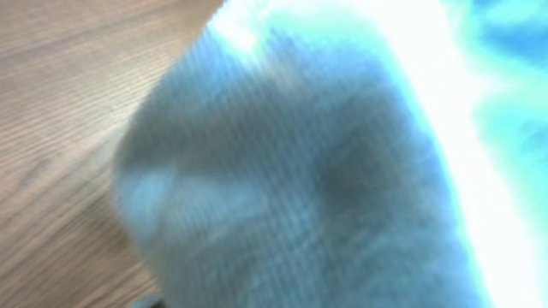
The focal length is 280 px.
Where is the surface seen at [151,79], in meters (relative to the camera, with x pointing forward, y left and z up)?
(0.276, 0.123, 0.074)

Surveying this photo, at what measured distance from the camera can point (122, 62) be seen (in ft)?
0.88

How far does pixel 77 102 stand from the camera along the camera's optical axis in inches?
9.75

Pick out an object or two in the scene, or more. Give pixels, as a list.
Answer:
- blue fabric (300, 171)

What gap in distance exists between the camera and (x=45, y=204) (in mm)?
228

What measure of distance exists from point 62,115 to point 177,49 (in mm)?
124

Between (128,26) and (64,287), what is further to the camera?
(128,26)

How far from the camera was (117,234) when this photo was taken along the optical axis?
0.24m

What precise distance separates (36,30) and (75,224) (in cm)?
17.4

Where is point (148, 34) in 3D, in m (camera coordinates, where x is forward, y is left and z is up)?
(0.281, 0.129, 0.122)

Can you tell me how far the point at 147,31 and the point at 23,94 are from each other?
12.2 centimetres

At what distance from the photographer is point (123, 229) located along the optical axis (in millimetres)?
247

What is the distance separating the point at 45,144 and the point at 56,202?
0.165 feet

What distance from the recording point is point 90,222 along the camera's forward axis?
0.24 meters

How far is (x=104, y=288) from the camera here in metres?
0.24

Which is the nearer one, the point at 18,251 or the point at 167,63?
the point at 18,251

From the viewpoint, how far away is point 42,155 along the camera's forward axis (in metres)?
0.23

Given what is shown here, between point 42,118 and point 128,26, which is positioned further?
point 128,26
